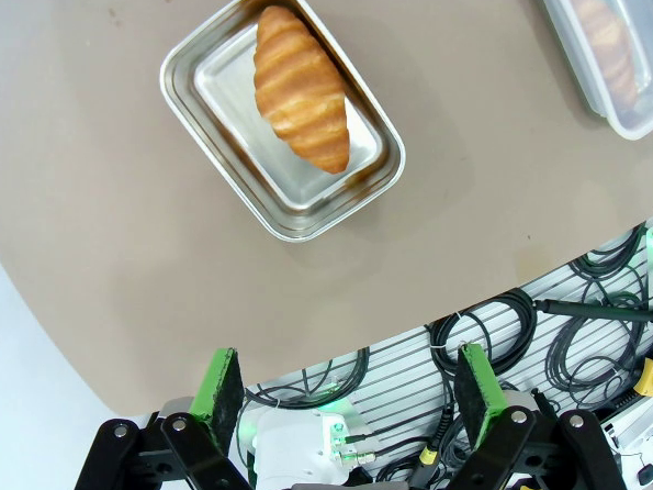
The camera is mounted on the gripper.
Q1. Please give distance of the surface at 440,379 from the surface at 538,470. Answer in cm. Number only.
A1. 57.8

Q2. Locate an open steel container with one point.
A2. 205,131

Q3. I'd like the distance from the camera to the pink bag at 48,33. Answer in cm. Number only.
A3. No pink bag visible

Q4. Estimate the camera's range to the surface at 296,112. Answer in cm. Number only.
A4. 28.9

